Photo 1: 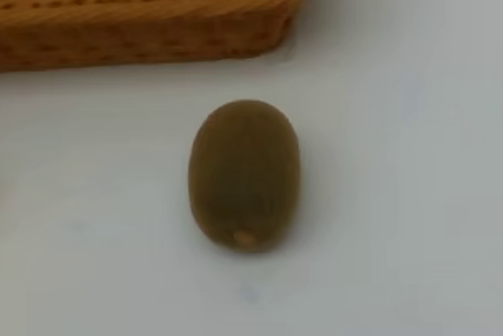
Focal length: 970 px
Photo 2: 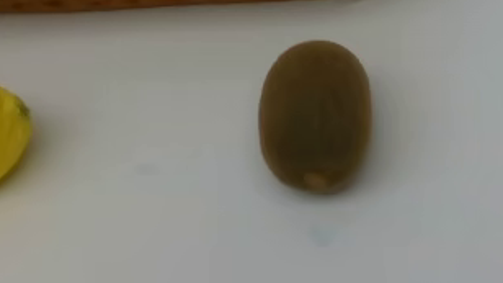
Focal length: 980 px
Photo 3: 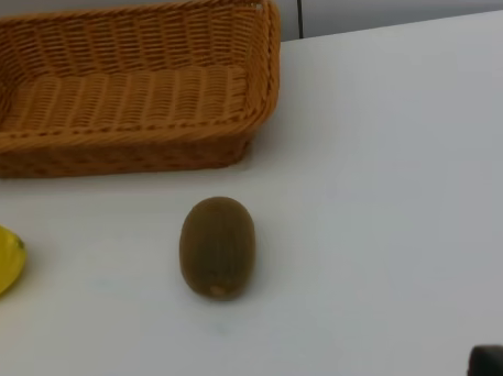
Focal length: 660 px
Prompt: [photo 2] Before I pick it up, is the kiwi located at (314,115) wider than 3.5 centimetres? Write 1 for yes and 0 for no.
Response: 1

